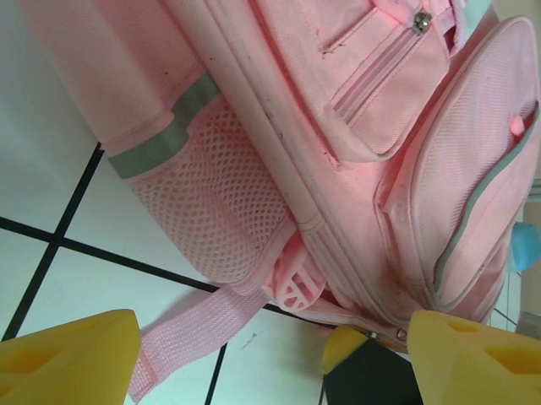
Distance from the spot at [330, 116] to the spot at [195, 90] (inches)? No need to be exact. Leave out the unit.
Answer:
2
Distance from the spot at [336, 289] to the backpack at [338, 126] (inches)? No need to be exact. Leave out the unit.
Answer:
4
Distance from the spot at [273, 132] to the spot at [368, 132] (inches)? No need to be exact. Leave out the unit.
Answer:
2
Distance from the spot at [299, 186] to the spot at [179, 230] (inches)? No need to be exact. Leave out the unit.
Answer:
2
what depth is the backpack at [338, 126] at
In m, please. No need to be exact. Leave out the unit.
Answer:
0.14
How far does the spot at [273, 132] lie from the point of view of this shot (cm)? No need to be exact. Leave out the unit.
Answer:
13
